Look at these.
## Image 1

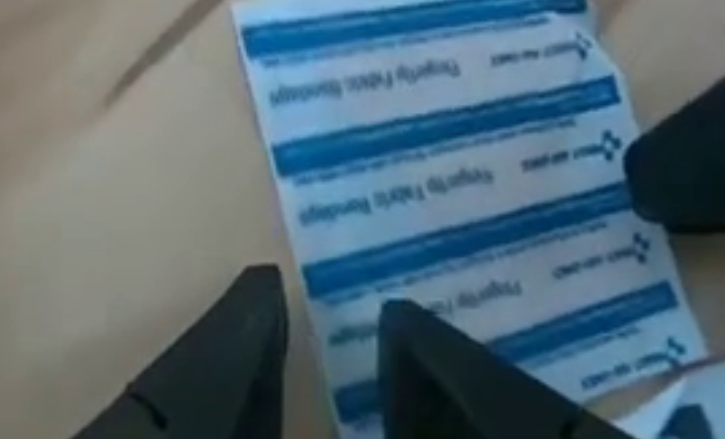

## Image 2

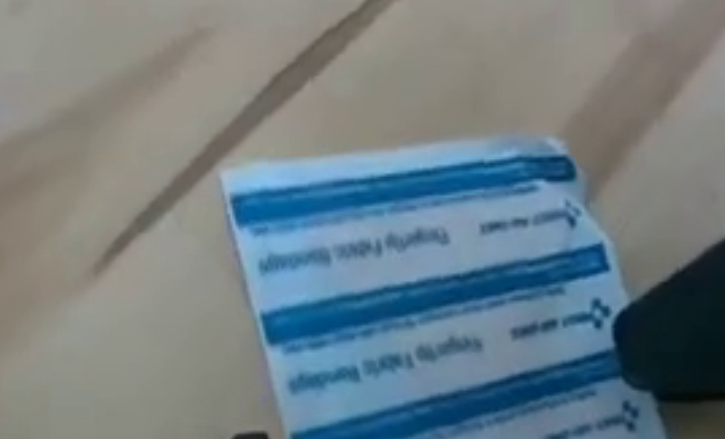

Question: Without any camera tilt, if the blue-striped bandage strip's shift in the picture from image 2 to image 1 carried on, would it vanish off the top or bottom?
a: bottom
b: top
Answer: b

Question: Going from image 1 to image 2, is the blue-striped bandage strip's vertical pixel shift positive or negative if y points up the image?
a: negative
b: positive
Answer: a

